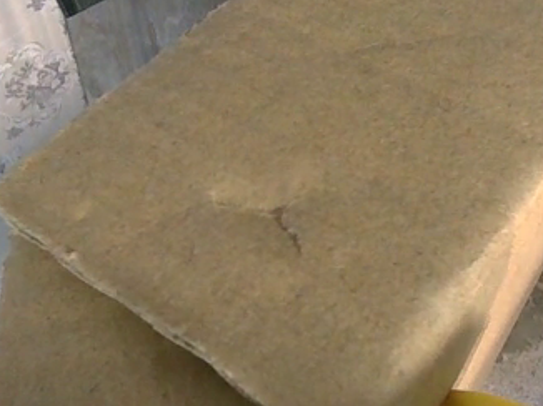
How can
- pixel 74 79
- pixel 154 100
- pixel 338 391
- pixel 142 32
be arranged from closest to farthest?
1. pixel 338 391
2. pixel 154 100
3. pixel 142 32
4. pixel 74 79

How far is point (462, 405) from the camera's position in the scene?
8.8 cm

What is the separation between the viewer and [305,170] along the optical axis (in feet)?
0.252

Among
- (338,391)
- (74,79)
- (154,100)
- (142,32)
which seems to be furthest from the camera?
(74,79)

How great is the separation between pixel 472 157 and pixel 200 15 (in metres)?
0.263

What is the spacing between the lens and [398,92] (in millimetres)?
86

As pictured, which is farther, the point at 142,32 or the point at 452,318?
the point at 142,32

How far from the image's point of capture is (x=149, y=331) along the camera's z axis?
6.7cm

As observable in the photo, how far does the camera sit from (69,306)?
0.070m

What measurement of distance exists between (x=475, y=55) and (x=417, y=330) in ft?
0.142

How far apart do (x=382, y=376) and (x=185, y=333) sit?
0.019 metres

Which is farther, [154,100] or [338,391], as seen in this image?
[154,100]

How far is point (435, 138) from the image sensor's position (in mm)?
81

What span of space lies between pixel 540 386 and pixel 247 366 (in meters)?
0.260

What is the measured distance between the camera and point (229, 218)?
7.2cm

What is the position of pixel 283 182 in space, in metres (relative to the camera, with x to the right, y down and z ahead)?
(0.001, -0.002, 0.075)

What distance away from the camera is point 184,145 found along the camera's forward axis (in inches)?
3.10

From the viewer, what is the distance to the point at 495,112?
0.276 ft

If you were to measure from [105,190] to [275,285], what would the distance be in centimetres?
2.3

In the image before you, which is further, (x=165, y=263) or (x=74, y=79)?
(x=74, y=79)

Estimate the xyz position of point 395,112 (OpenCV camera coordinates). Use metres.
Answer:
(0.016, -0.012, 0.083)

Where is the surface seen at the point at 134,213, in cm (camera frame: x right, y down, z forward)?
(-1.5, 0.1, 7.2)
